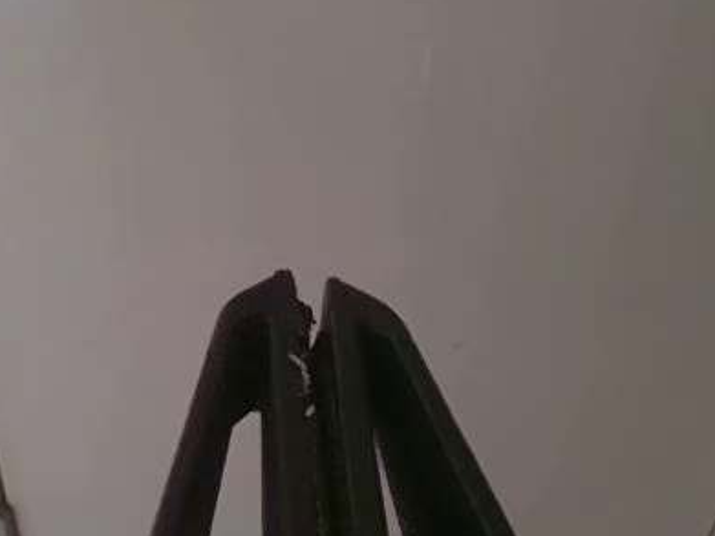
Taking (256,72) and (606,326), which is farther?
(606,326)

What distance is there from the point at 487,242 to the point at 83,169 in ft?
0.731

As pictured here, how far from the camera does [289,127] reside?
2.010ft

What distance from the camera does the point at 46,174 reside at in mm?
626

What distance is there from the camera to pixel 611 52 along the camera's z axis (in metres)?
0.595

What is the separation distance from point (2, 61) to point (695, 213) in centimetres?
37.0

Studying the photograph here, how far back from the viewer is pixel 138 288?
68.1 cm

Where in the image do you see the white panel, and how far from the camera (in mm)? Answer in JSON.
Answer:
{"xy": [419, 63], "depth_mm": 593}

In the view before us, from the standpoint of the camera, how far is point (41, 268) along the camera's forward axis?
66.9 centimetres

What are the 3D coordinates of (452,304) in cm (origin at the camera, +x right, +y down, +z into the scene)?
(5.2, 2.2, 70.1)

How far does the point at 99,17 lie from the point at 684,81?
28.3 centimetres

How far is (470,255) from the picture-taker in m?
0.678

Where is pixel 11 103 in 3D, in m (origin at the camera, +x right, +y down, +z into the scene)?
(-0.176, -0.084, 0.595)

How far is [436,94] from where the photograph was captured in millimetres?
604

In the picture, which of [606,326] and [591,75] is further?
[606,326]

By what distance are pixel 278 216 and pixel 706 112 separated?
0.221 metres

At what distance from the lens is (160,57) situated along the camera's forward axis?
58.2 cm
